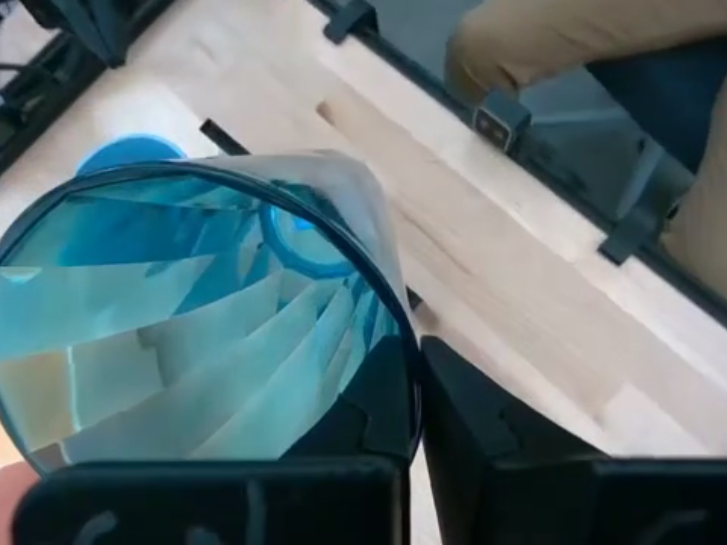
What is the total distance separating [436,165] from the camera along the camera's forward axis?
502 millimetres

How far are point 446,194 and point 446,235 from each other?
4.3 cm

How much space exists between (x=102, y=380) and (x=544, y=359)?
15.45 inches

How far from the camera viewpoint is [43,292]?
0.390 feet

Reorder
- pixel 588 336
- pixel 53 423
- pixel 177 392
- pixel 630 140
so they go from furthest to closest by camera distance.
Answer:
1. pixel 630 140
2. pixel 588 336
3. pixel 177 392
4. pixel 53 423

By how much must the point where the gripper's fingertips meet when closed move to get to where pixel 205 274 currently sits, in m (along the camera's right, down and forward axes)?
(-0.060, -0.020, 0.041)

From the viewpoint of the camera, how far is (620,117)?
117.5cm

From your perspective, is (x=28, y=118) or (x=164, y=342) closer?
(x=164, y=342)

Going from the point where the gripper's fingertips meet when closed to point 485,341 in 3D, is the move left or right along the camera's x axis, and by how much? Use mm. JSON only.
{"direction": "right", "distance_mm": 102}

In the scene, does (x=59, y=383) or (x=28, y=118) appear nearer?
(x=59, y=383)

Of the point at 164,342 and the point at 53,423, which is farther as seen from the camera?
the point at 164,342

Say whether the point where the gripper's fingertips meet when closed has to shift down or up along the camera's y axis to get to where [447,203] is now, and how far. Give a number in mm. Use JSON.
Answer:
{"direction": "up", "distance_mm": 89}

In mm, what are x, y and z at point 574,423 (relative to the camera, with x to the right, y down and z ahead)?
(185, 132, 424)

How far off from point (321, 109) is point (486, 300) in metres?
0.27

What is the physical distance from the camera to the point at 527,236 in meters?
0.47

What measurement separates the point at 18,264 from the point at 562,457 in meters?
0.12

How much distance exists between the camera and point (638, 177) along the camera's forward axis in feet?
3.75

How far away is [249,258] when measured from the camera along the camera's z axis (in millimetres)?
160

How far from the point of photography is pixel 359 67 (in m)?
0.54

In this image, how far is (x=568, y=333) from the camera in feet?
1.45

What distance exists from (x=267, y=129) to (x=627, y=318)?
414mm

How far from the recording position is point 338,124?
0.53 meters

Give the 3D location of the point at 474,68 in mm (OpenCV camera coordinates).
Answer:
(166, -303, 728)

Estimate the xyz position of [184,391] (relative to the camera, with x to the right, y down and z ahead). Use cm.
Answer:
(-5.1, 3.4, 13.9)

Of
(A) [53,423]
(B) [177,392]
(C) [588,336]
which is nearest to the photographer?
(A) [53,423]

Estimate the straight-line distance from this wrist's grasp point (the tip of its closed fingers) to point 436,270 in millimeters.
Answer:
374

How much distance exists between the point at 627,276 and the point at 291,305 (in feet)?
1.27
